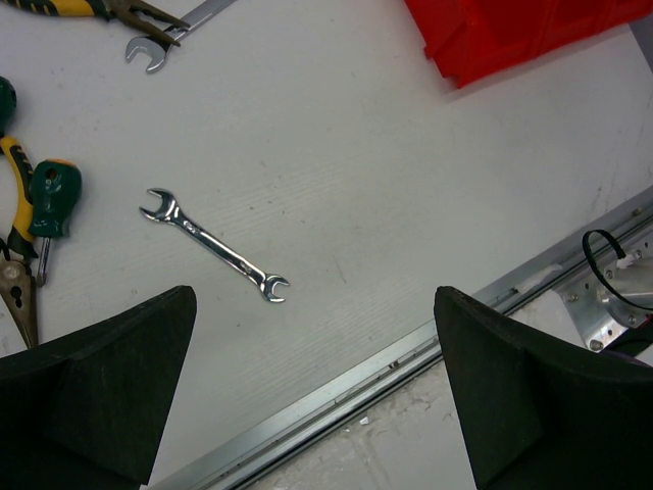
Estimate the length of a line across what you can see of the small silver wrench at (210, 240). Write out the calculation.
Physical size ≈ 12.0 cm
Edge pixels: (160, 206), (276, 286)
Apparent size = √((276 − 160)² + (286 − 206)²) = 141 px
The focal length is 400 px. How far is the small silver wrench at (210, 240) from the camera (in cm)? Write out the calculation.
Depth = focal length × physical size / apparent size = 400 × 12.0 / 141 = 34.0 cm
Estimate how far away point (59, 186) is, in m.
0.293
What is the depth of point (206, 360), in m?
0.332
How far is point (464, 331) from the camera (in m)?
0.118
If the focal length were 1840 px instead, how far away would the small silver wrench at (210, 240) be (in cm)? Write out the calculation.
Depth = focal length × physical size / apparent size = 1840 × 12.0 / 141 = 156.6 cm
